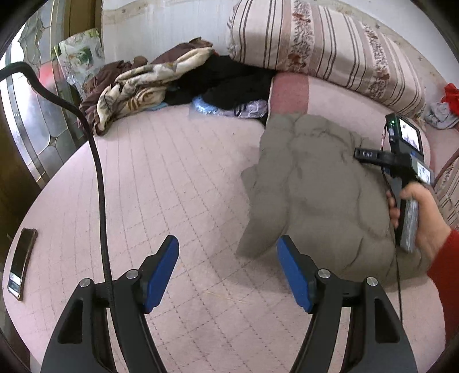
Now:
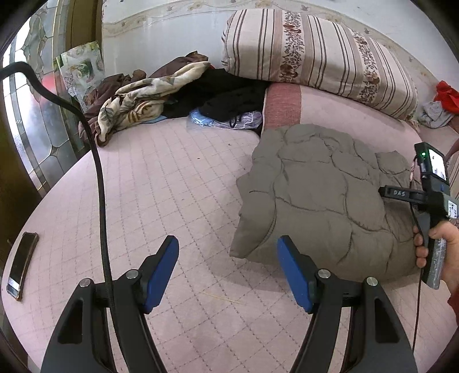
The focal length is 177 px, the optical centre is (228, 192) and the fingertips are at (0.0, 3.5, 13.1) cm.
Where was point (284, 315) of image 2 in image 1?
[286, 315]
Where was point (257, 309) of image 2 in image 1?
[261, 309]
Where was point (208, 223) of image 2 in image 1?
[211, 218]
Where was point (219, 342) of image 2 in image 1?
[222, 342]
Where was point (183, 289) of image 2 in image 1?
[186, 288]
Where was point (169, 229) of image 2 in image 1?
[171, 224]
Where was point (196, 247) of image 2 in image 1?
[199, 244]
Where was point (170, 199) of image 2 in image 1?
[172, 192]
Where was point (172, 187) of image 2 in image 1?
[173, 179]
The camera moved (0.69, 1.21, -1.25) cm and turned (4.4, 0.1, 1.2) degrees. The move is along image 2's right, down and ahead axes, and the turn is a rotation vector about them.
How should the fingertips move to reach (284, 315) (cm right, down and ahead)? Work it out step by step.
In image 1: (286, 315)
Lens distortion: too large to triangulate
Estimated depth ≈ 17.4 cm
Right of the camera ≈ 6.9 cm
Down from the camera ≈ 15.4 cm
Offset = (right, down, depth) - fingertips = (6.9, 15.4, 17.4) - (0.0, 3.5, 13.1) = (6.9, 11.9, 4.3) cm
Would closing now pinch that exact spot? no
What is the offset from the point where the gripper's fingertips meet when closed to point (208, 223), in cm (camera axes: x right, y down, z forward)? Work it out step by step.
In image 1: (211, 218)
Lens distortion: small
Corrected for the turn = (211, 218) rotated by (-4.4, -0.1, -1.2) degrees = (211, 232)
Parallax in y = 232 - 223 = 9 px, too small to triangulate
Estimated depth ≈ 27.6 cm
Right of the camera = (x - centre x) · depth / focal length = (208 - 228) · 27.6 / 177 = -3.1 cm
Down from the camera = (y - centre y) · depth / focal length = (223 - 192) · 27.6 / 177 = 4.8 cm
Offset = (right, down, depth) - fingertips = (-3.1, 4.8, 27.6) - (0.0, 3.5, 13.1) = (-3.1, 1.3, 14.5) cm
Would closing now pinch that exact spot? no
